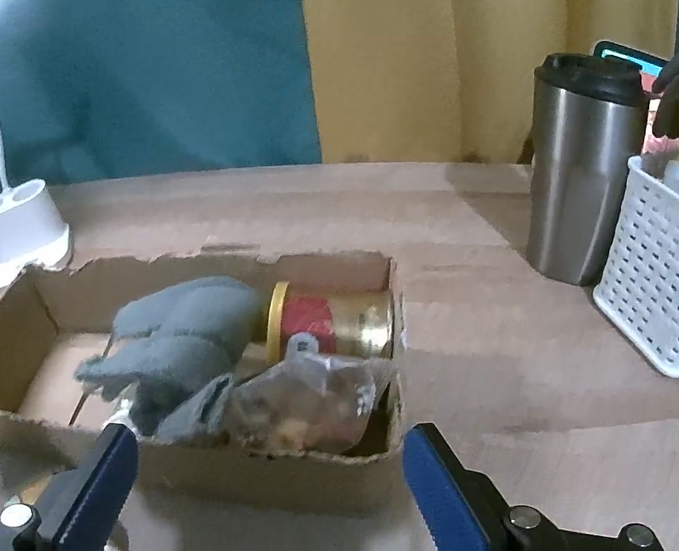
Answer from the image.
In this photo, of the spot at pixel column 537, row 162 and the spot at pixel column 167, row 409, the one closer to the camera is the spot at pixel column 167, row 409.
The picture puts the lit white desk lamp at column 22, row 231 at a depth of 0.356 metres.
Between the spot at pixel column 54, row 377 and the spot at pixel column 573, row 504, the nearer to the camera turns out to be the spot at pixel column 573, row 504.
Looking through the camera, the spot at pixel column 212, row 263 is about 0.247 metres away.
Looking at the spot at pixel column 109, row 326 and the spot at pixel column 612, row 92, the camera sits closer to the spot at pixel column 612, row 92.
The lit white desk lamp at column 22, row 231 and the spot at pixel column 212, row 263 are 0.271 metres apart.
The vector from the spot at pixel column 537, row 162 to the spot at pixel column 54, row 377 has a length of 0.386 metres.
